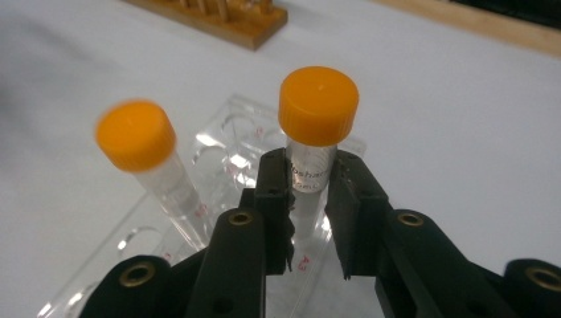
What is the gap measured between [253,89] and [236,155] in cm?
7.7

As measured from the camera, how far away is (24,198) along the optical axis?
20.6 cm

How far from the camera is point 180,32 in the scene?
325mm

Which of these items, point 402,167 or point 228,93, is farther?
point 228,93

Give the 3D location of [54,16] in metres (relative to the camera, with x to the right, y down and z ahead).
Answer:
(-0.273, -0.172, 0.346)

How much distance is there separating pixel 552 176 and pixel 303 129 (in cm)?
24.5

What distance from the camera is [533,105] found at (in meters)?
0.25

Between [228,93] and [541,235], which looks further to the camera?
[228,93]

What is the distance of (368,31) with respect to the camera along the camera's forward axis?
323 millimetres

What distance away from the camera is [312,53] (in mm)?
300

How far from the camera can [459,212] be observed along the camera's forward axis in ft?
0.64

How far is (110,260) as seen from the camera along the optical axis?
18.0cm

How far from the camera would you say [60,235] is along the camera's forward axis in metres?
0.19

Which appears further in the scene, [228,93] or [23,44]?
[23,44]

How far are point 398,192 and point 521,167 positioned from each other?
100 mm

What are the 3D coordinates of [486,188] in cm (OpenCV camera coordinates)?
(14.8, 2.2, 20.5)

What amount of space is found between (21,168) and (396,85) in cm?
32.2

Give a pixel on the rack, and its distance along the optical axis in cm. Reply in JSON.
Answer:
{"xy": [226, 133], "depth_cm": 23.9}
